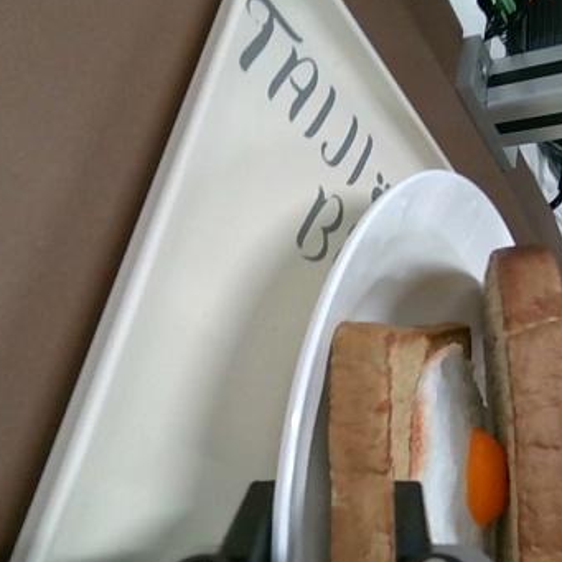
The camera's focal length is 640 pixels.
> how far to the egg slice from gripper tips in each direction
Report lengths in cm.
3.4 centimeters right / 1.0 centimeters up / 4.4 centimeters forward.
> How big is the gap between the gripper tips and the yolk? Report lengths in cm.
About 6.5 centimeters.
